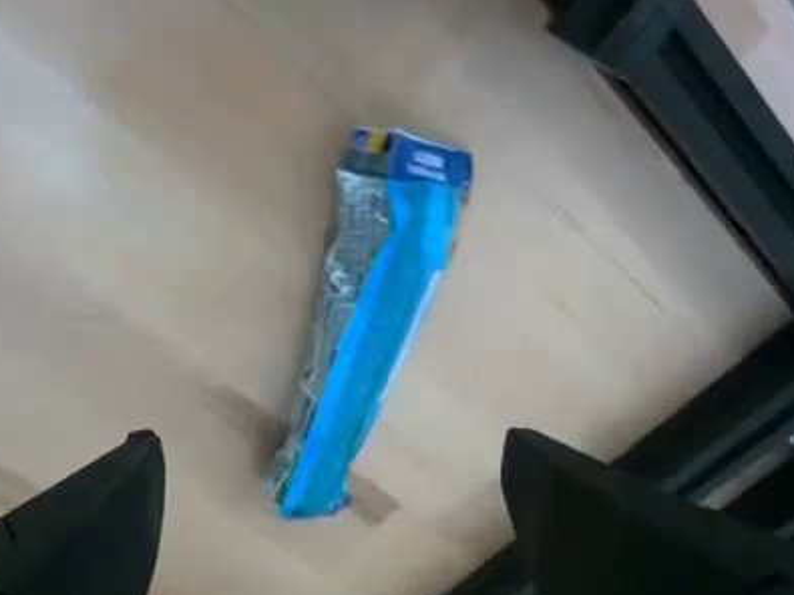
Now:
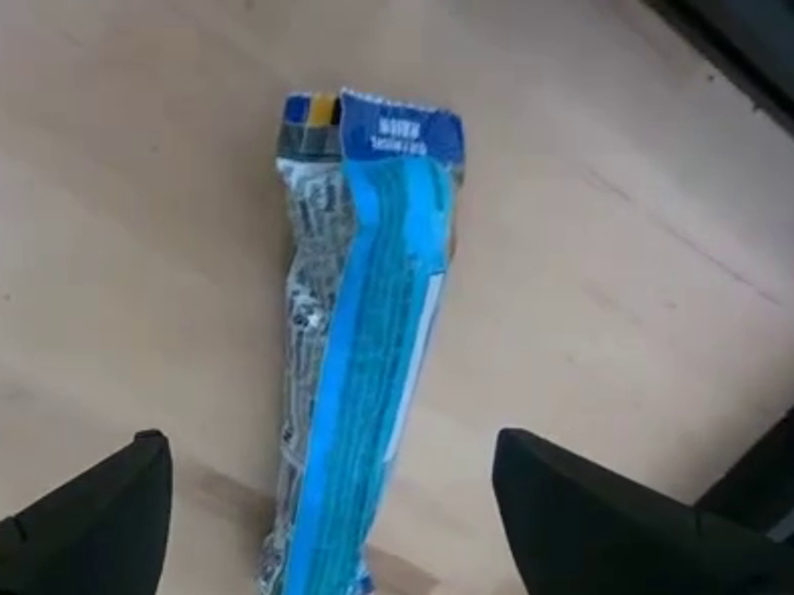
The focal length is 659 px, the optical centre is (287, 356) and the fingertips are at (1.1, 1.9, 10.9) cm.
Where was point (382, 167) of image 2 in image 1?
[414, 188]
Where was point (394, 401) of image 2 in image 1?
[394, 356]
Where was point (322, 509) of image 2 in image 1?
[329, 432]
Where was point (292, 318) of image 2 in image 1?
[327, 285]
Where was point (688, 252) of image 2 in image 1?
[621, 277]
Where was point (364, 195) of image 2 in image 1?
[399, 207]
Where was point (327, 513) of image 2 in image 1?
[331, 435]
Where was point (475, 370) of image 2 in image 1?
[453, 343]
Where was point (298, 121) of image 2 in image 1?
[358, 146]
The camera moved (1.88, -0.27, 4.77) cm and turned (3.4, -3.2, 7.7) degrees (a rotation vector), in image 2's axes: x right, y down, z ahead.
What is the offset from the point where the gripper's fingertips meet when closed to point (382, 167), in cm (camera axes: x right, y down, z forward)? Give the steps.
Match in image 1: (414, 188)
Lens distortion: small
Without the rotation = (414, 188) rotated by (-3.4, 3.2, -7.7) degrees = (429, 209)
Disparity in x = 429 − 382 = 47 px
Pixels from centre = 429 − 287 = 142 px
Depth = (focal length × move right − pixels from centre × move ahead) / disparity = (659 × 1.88 − 142 × 4.77) / 47 = (1238.92 − 677.34) / 47 = 561.58 / 47 = 11.9 cm
Right of the camera = (x − centre x) × depth / focal length = (382 − 287) × 11.9 / 659 = 1.7 cm
Down from the camera = (y − centre y) × depth / focal length = (167 − 356) × 11.9 / 659 = -3.4 cm
From the fingertips = (right, down, depth) − fingertips = (1.7, -3.4, 11.9) − (1.1, 1.9, 10.9) = (0.6, -5.3, 1.0) cm
Between the fingers? no
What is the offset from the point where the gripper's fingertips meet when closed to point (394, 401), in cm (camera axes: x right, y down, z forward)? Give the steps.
Match in image 1: (394, 356)
Lens distortion: small
Without the rotation = (394, 356) rotated by (-3.4, 3.2, -7.7) degrees = (434, 378)
Disparity in x = 434 − 394 = 40 px
Pixels from centre = 434 − 287 = 147 px
Depth = (focal length × move right − pixels from centre × move ahead) / disparity = (659 × 1.88 − 147 × 4.77) / 40 = (1238.92 − 701.19) / 40 = 537.73 / 40 = 13.4 cm
Right of the camera = (x − centre x) × depth / focal length = (394 − 287) × 13.4 / 659 = 2.2 cm
Down from the camera = (y − centre y) × depth / focal length = (401 − 356) × 13.4 / 659 = 0.9 cm
From the fingertips = (right, down, depth) − fingertips = (2.2, 0.9, 13.4) − (1.1, 1.9, 10.9) = (1.1, -1.0, 2.5) cm
Between the fingers? no
